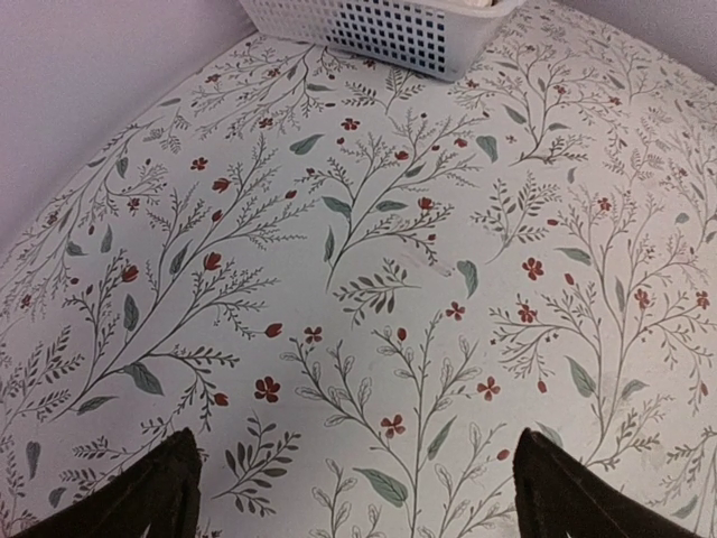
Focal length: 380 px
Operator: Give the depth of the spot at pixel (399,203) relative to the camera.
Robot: Approx. 28.5 centimeters
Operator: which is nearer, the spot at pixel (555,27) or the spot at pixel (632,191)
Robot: The spot at pixel (632,191)
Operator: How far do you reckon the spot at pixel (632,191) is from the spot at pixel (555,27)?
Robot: Approx. 31.9 centimeters
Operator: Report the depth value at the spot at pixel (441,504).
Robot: Approx. 18.4 centimeters
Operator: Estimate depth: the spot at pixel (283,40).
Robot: Approx. 42.1 centimeters
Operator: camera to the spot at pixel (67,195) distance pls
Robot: Approx. 32.0 centimeters
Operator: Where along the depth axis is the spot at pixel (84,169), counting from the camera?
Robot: Approx. 33.5 centimeters
